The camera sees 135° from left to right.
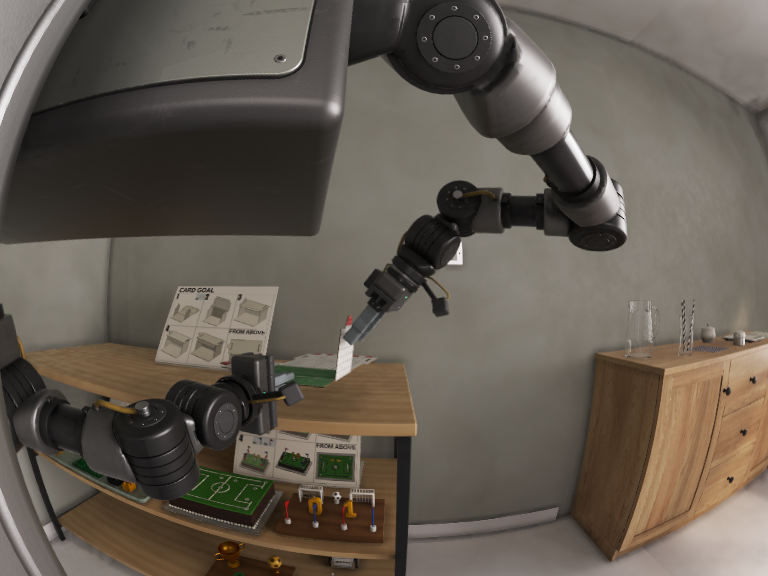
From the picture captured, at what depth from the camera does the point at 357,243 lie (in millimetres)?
1177

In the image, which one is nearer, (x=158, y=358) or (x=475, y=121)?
(x=475, y=121)

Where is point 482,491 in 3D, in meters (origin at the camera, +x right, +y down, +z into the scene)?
(0.405, 0.836, 1.118)

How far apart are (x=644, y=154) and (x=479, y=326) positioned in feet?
4.110

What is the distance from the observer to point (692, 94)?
3.876 feet

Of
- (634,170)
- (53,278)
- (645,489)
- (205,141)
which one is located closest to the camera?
(205,141)

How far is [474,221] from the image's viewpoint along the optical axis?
0.507m

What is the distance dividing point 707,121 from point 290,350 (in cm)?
280.9

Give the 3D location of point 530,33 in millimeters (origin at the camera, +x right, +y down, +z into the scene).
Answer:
(763, -1326, 1213)

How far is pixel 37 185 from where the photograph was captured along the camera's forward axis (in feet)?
0.276

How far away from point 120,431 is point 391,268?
443 mm

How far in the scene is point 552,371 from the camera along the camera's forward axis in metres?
1.136

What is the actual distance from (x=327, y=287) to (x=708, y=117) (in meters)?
2.630

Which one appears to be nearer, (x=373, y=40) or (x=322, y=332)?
(x=373, y=40)

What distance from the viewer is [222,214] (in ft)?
0.568

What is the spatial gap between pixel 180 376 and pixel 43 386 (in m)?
0.573

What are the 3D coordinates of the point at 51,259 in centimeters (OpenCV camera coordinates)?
(-136.6, -11.7, 83.5)

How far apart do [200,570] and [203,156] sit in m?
1.268

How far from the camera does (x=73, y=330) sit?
3.152 ft

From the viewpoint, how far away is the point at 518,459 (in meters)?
1.121

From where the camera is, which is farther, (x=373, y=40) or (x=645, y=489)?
(x=645, y=489)

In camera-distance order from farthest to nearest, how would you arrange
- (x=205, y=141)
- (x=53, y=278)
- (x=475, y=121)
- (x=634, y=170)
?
(x=634, y=170)
(x=53, y=278)
(x=475, y=121)
(x=205, y=141)

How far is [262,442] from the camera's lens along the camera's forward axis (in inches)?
36.77
